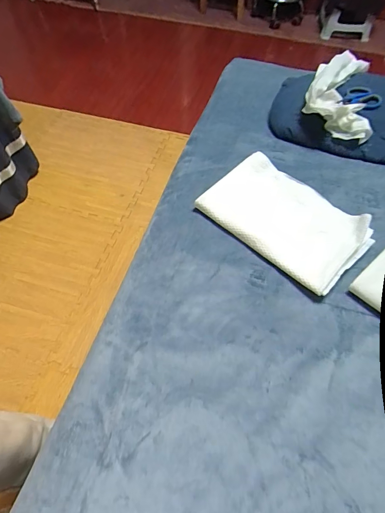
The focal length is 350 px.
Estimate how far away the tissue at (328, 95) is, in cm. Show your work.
Edge pixels: (346, 50), (346, 140)
Physical span ≈ 18.0 cm
Span in the image = 140 - 50 = 90 px
Depth = focal length × physical span / span in the image = 350 × 18.0 / 90 = 70.0 cm
